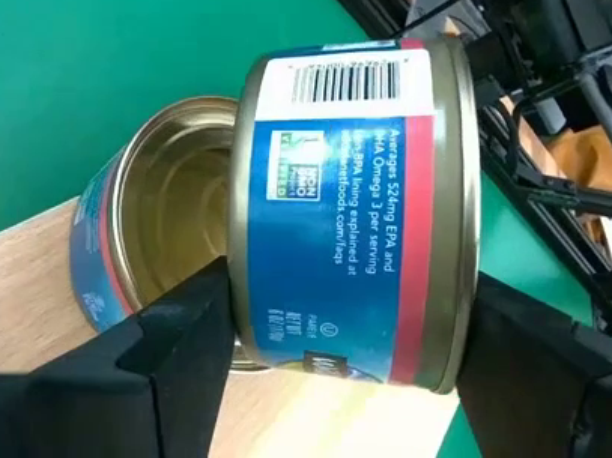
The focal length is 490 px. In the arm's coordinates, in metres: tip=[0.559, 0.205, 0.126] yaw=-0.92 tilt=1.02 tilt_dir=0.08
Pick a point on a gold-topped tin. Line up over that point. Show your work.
Gold-topped tin: pixel (166, 224)
Going straight down, the gripper lands at: (114, 343)
Error right in the image: about -0.027 m, after correcting for the viewing angle (in raw pixels, the point is right of the landing spot)
Error up in the image: about 0.016 m
Image right, in the arm's axes = (cos(yaw), sin(yaw)) = (cos(-0.92), sin(-0.92)) = (0.606, -0.796)
Image up, in the arm's axes = (-sin(yaw), cos(yaw)) = (0.796, 0.606)
Move = error right * image right + error up * image up = -0.027 * (0.606, -0.796) + 0.016 * (0.796, 0.606) = (-0.004, 0.031) m
New position = tip + move = (0.559, 0.205) + (-0.004, 0.031) = (0.555, 0.236) m
Length of the move = sqrt((-0.004)^2 + 0.031^2) = 0.031 m
Already lined up (within 0.02 m)? 0.031 >= 0.02, so no
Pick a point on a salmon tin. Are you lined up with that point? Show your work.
Salmon tin: pixel (355, 218)
Going straight down, the gripper lands at: (114, 343)
Error right in the image: about -0.021 m, after correcting for the viewing angle (in raw pixels, the point is right of the landing spot)
Error up in the image: about 0.001 m
Image right, in the arm's axes = (cos(yaw), sin(yaw)) = (cos(-0.92), sin(-0.92)) = (0.606, -0.796)
Image up, in the arm's axes = (-sin(yaw), cos(yaw)) = (0.796, 0.606)
Move = error right * image right + error up * image up = -0.021 * (0.606, -0.796) + 0.001 * (0.796, 0.606) = (-0.012, 0.017) m
New position = tip + move = (0.559, 0.205) + (-0.012, 0.017) = (0.547, 0.222) m
Length of the move = sqrt((-0.012)^2 + 0.017^2) = 0.021 m
Lined up (within 0.02 m)? 0.021 >= 0.02, so no
